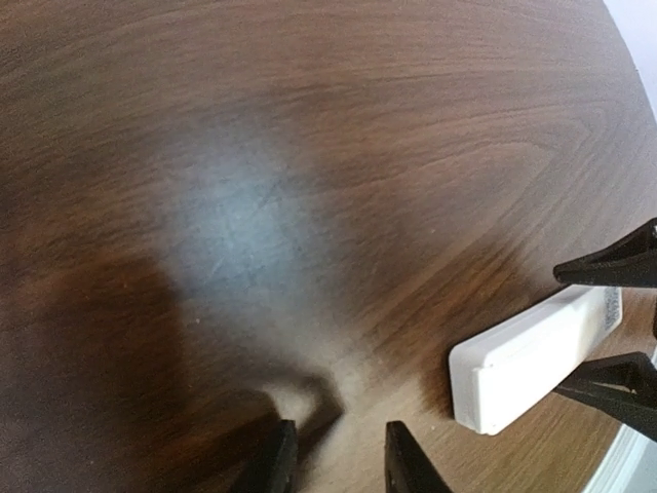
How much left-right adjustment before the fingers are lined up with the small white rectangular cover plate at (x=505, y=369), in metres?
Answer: 0.060 m to the right
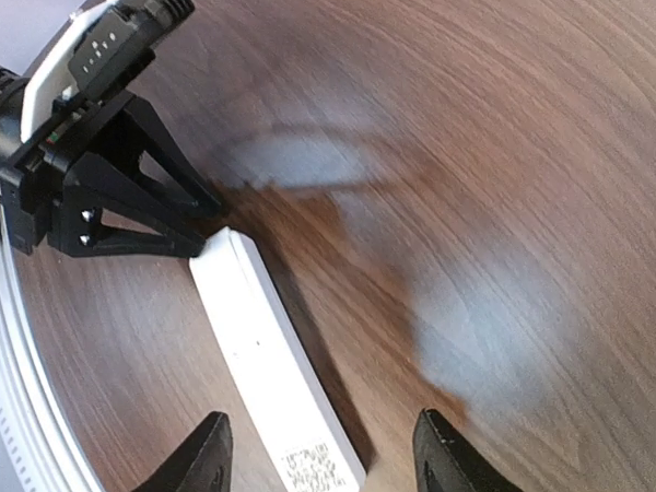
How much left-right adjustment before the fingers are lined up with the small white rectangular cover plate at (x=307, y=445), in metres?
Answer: 0.006 m to the left
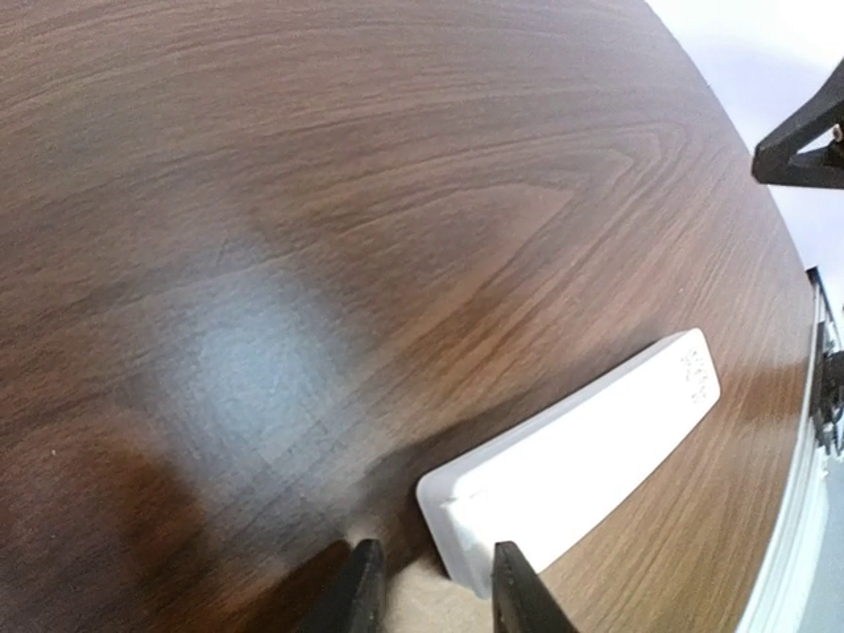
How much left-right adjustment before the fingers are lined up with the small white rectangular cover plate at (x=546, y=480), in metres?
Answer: 0.029 m to the right
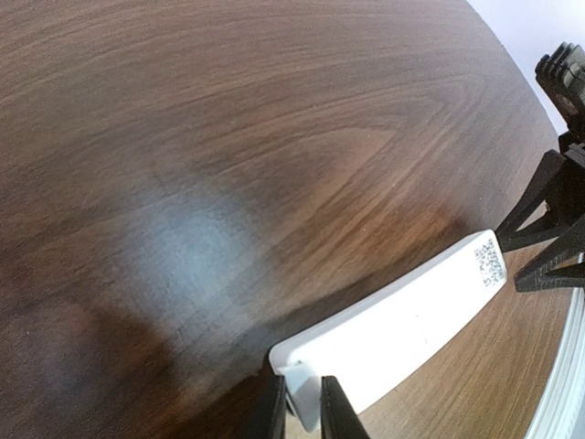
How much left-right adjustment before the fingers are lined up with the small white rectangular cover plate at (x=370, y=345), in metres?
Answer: 0.025 m to the right
